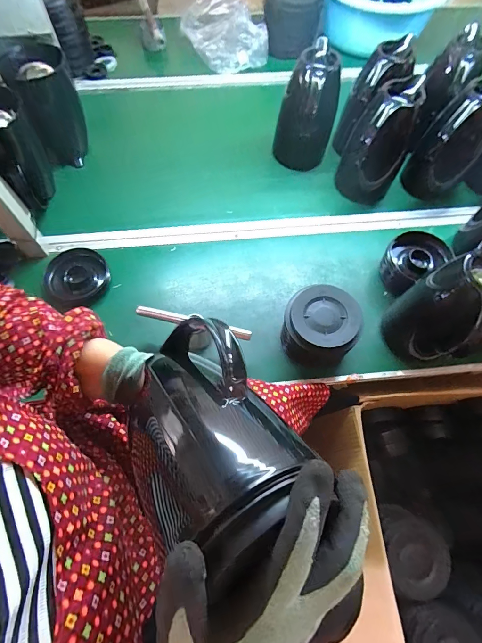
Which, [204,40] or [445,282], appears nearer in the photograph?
[445,282]

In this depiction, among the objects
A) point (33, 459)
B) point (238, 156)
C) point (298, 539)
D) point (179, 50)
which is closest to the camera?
point (298, 539)

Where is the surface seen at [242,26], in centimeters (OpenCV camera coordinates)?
(0.2, -82.4, 95.0)

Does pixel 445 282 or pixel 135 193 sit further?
pixel 135 193

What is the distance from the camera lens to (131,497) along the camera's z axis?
1.157 ft

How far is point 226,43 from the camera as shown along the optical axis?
954 millimetres

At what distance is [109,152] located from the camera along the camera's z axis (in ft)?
2.742

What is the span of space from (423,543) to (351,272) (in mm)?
521

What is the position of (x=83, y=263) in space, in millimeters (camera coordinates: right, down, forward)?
(-320, -115, 632)

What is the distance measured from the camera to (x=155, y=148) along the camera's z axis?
0.870 metres

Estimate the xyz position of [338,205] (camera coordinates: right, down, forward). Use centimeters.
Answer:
(22.6, -26.8, 77.3)

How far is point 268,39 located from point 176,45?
0.927ft

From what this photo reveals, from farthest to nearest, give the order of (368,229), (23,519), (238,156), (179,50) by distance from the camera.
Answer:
(179,50)
(238,156)
(368,229)
(23,519)

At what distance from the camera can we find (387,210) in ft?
2.550

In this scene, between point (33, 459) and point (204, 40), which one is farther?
point (204, 40)

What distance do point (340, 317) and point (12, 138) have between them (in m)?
0.656

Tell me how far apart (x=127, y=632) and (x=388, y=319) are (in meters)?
0.590

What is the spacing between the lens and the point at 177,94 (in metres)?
0.973

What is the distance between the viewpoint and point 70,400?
32.3 cm

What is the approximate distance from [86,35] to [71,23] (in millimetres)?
129

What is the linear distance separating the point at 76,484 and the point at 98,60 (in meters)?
1.156

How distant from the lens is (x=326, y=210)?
78.0 cm

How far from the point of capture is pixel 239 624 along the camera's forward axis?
15.4cm
